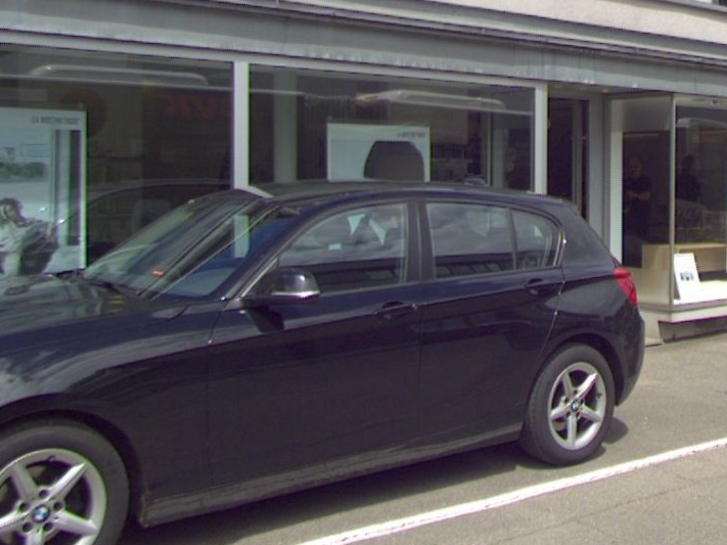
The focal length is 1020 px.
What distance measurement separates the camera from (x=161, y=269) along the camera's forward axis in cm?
502

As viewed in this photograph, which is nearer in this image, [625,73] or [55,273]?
[55,273]

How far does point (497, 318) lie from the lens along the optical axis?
5018 millimetres

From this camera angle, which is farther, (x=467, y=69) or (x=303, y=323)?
(x=467, y=69)

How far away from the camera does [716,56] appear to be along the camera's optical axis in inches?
345

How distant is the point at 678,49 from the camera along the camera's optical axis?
971cm

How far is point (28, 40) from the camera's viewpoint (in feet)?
18.9

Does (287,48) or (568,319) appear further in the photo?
(287,48)

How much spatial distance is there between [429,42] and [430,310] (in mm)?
3051

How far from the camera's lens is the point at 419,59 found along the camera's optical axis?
7099 millimetres

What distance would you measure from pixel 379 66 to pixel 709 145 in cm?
711

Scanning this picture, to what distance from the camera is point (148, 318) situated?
13.2 ft

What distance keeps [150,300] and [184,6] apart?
2732mm

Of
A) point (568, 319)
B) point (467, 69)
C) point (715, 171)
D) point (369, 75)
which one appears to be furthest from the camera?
point (715, 171)

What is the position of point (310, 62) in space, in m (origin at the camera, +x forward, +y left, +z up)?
(6.69, 0.34, 1.32)

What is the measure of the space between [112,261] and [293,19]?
209 centimetres

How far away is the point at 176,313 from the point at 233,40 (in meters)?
2.61

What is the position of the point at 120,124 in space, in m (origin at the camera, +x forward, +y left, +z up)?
(11.07, 2.55, 1.52)

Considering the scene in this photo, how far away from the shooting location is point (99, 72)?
1091 centimetres

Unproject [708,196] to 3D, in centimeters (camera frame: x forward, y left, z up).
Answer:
(1267, -446, 93)

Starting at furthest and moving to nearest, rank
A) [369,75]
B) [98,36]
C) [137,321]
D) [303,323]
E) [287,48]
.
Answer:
[369,75] > [287,48] > [98,36] > [303,323] > [137,321]

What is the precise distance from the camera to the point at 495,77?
7503 millimetres

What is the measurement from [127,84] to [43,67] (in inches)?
33.6
